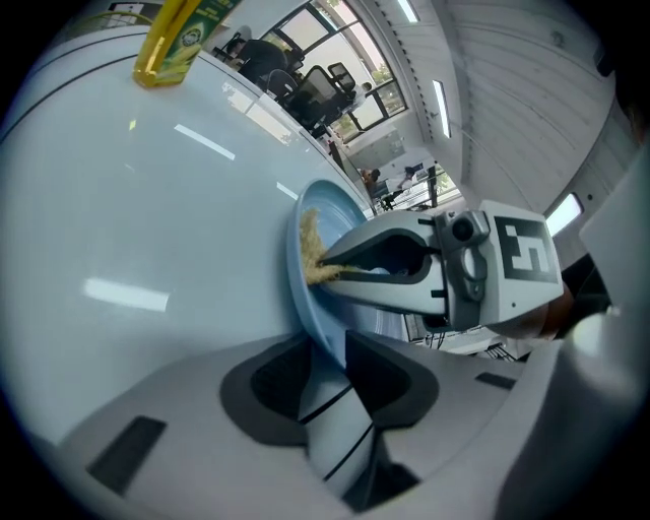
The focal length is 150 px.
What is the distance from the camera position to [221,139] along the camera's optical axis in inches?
4.17

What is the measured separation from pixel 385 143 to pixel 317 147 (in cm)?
454.9

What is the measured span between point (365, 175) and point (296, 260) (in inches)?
157.28

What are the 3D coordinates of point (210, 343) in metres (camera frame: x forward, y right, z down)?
(0.073, -0.069, 0.051)

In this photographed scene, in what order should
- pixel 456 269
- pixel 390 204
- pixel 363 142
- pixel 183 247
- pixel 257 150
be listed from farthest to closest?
pixel 390 204, pixel 363 142, pixel 257 150, pixel 456 269, pixel 183 247

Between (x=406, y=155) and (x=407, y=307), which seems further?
(x=406, y=155)

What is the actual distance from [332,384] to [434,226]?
169 mm

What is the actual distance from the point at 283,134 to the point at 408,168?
561.2 centimetres

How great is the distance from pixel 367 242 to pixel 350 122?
5.010 metres

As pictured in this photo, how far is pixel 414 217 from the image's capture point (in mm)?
124

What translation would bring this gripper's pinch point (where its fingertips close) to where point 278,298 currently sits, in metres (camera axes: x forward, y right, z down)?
(0.002, -0.044, -0.024)

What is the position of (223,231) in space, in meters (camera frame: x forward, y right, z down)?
(0.091, -0.068, -0.019)

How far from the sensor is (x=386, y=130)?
3.203 metres

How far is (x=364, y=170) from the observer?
4084 mm

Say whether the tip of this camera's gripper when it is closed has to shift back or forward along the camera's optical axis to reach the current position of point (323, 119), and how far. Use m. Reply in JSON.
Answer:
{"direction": "forward", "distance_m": 1.270}

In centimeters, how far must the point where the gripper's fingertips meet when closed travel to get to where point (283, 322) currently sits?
4.0

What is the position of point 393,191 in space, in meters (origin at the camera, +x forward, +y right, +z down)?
(3.747, 1.840, -1.841)

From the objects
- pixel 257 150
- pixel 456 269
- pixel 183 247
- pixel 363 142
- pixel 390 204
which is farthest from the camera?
pixel 390 204

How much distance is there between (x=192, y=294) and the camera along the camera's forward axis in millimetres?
65

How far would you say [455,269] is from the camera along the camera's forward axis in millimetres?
96

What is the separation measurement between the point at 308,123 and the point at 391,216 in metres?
1.984

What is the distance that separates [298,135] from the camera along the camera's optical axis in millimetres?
257

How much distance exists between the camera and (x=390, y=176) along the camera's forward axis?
4.420 metres

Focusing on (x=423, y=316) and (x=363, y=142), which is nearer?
(x=423, y=316)

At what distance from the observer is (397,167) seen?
415.2 centimetres

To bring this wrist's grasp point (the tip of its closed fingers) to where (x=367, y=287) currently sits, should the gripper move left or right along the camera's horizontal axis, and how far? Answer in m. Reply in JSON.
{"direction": "right", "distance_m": 0.023}

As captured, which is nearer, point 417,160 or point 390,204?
point 417,160
